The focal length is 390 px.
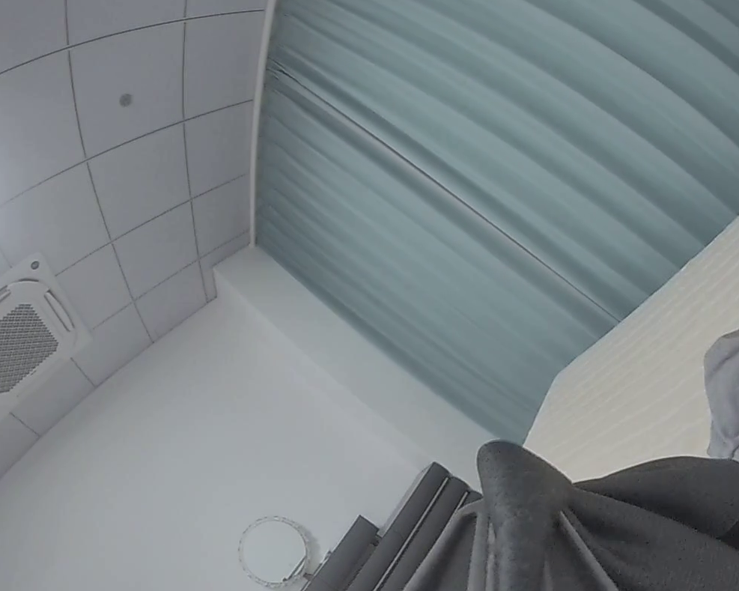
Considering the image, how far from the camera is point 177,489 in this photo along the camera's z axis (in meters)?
2.694

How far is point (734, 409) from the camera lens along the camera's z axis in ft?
1.181

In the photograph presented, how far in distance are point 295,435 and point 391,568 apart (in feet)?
4.032

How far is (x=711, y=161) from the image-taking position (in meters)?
1.015

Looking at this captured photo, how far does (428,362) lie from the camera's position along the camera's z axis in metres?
2.889

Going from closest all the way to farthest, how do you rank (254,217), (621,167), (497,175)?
1. (621,167)
2. (497,175)
3. (254,217)

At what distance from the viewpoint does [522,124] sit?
4.895 feet

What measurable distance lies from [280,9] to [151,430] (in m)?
2.994

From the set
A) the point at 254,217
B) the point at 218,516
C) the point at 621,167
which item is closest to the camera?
the point at 621,167

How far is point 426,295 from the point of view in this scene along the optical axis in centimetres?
249.3

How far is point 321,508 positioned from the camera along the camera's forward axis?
8.991ft

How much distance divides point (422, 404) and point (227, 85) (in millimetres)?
2597

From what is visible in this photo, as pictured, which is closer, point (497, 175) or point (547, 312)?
point (497, 175)

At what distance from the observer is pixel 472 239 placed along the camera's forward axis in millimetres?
2001

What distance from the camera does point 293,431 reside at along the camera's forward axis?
10.010 ft

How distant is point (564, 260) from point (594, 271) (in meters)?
0.154

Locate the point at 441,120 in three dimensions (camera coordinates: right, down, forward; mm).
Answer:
(306, -835, 1753)

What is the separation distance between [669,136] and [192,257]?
321.1cm

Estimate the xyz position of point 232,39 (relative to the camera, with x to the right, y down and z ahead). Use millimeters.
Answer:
(-873, -1436, 2059)

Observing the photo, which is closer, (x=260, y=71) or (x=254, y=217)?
(x=260, y=71)

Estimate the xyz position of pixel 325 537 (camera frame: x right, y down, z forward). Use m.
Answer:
(-0.413, 1.732, 2.627)

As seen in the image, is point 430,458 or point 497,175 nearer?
point 497,175

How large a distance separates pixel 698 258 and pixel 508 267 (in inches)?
41.07
